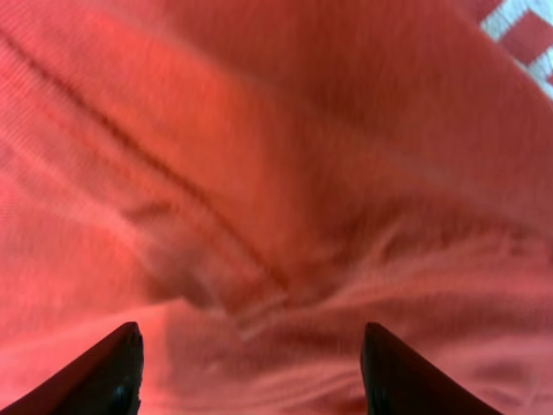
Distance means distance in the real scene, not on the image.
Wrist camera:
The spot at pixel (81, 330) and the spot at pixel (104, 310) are 0.4 in apart.
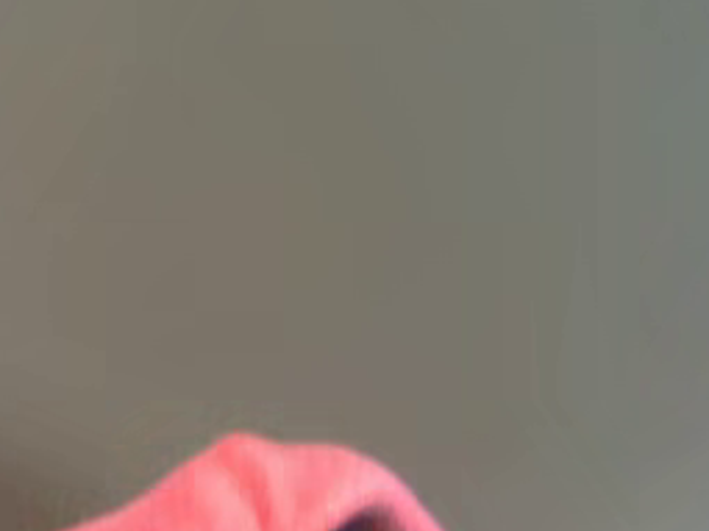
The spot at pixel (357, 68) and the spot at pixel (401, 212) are 2.7 in apart.
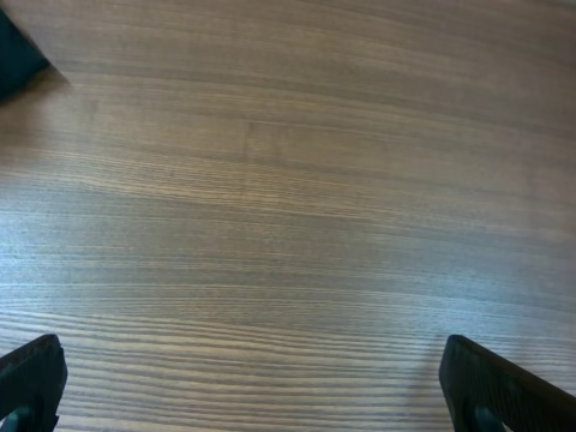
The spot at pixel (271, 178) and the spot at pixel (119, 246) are 6.8 in apart.
